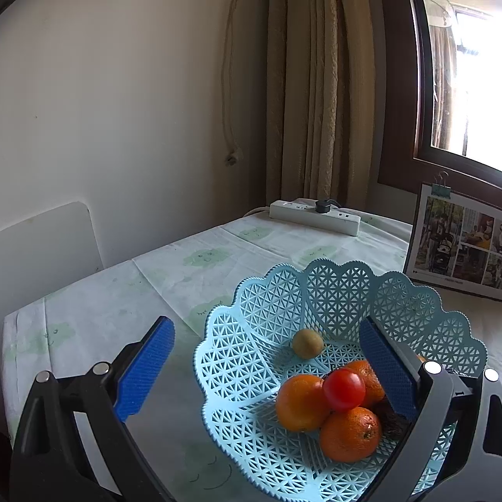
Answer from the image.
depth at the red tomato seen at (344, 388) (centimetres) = 11
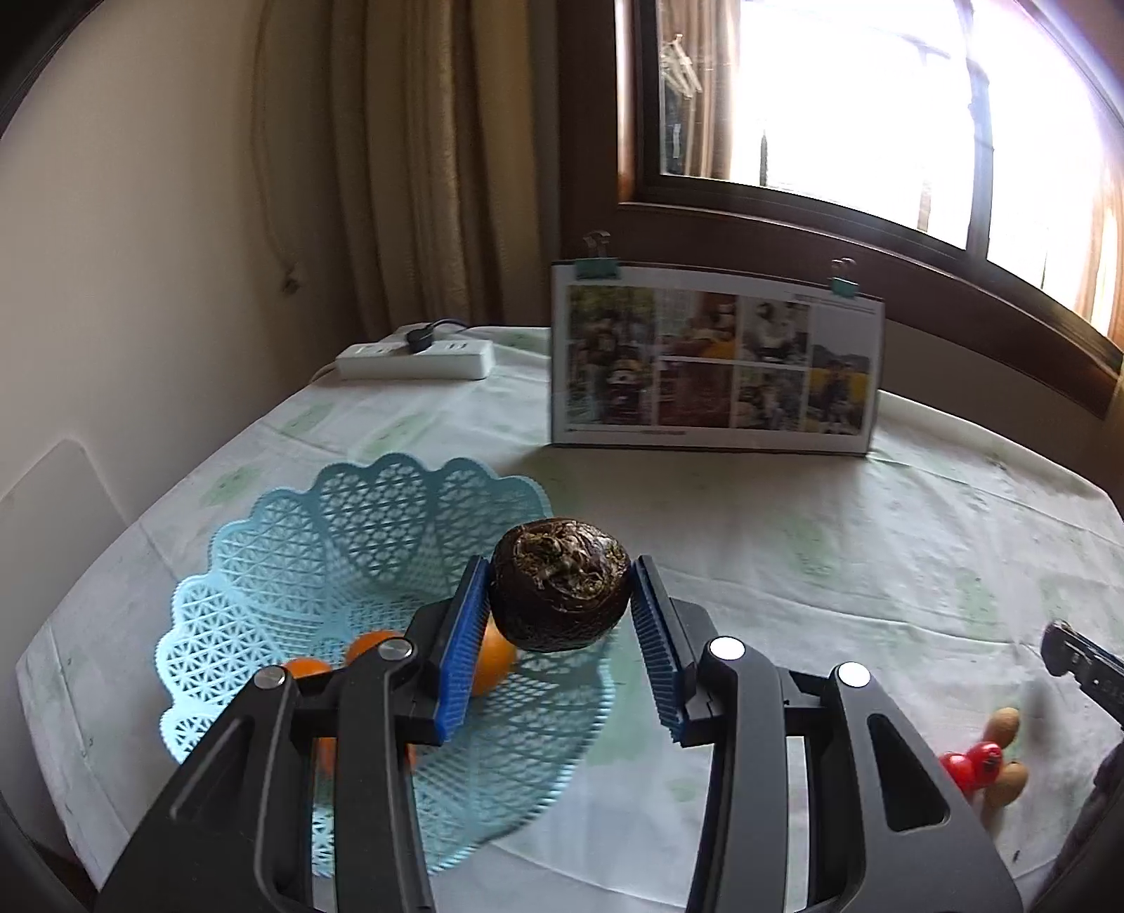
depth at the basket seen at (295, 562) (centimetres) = 21
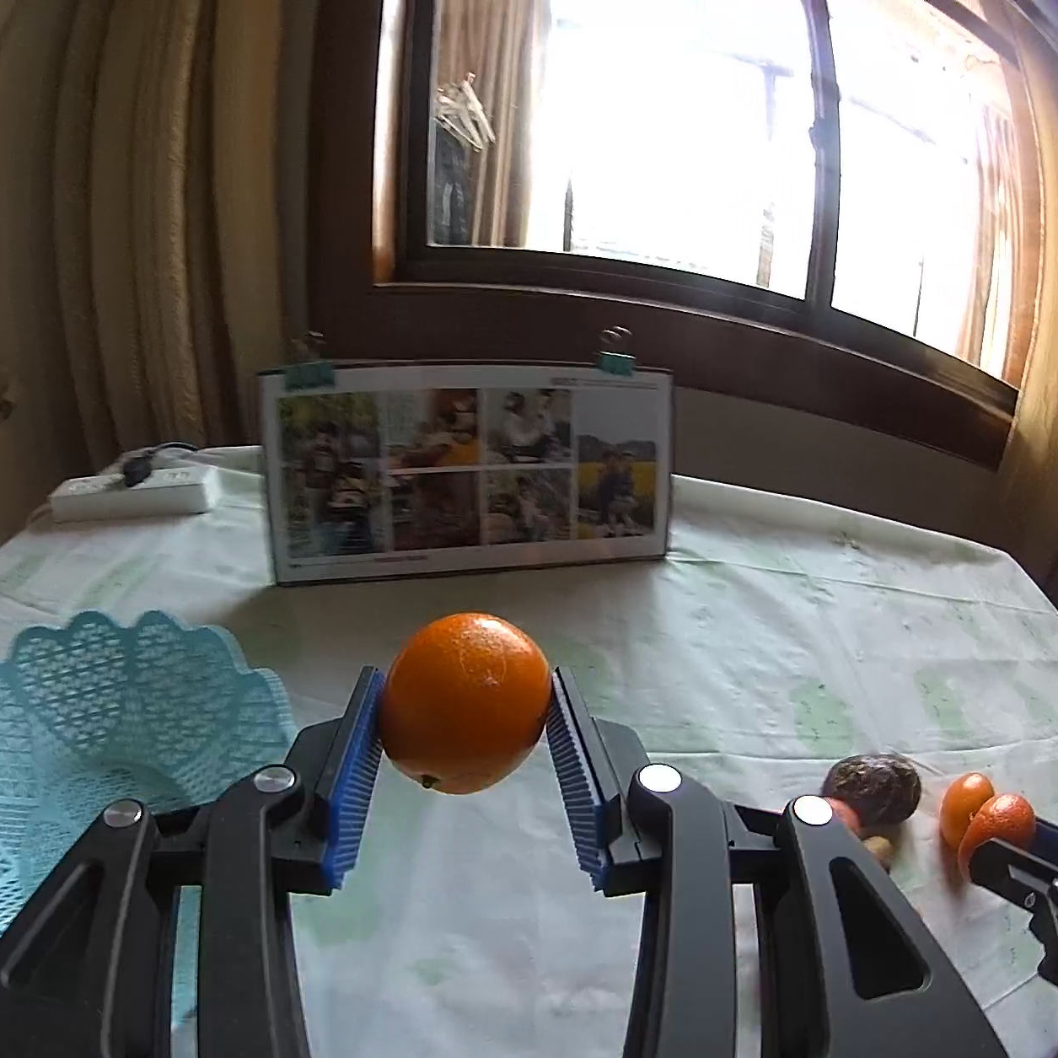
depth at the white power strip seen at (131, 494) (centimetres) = 40
